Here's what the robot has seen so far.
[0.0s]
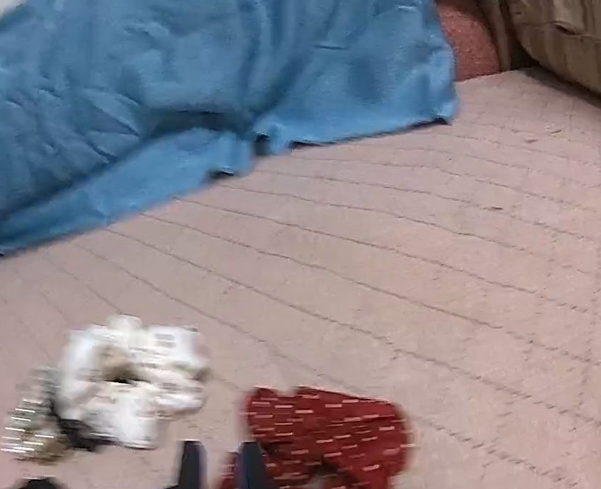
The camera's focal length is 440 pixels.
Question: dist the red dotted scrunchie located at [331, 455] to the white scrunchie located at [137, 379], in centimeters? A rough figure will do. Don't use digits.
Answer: thirteen centimetres

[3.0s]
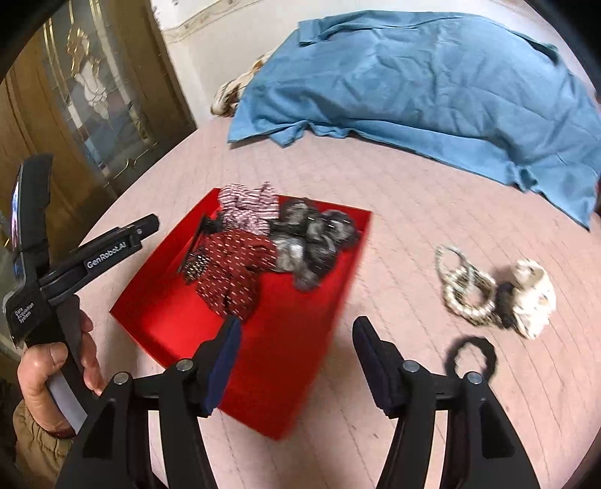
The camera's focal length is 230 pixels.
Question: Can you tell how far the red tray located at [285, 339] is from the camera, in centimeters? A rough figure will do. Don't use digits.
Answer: twenty centimetres

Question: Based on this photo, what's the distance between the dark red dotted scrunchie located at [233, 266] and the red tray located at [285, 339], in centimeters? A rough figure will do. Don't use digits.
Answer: eight centimetres

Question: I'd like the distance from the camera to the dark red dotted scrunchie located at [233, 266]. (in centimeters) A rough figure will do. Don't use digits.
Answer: twenty centimetres

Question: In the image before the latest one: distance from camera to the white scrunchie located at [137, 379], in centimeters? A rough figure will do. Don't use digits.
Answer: twenty-two centimetres

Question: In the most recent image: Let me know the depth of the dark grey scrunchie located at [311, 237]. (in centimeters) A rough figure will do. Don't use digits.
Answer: twenty-one centimetres

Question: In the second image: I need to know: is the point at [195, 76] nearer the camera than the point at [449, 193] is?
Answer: no

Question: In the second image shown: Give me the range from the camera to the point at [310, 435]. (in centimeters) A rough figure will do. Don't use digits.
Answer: fifteen centimetres

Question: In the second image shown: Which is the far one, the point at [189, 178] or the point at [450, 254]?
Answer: the point at [189, 178]

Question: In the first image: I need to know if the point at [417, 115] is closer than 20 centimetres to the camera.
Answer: no

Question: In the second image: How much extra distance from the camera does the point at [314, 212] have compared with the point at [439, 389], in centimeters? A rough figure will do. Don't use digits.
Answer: sixteen centimetres

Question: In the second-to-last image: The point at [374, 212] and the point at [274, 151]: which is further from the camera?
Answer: the point at [274, 151]

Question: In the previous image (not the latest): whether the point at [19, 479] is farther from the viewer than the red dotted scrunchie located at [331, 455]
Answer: yes

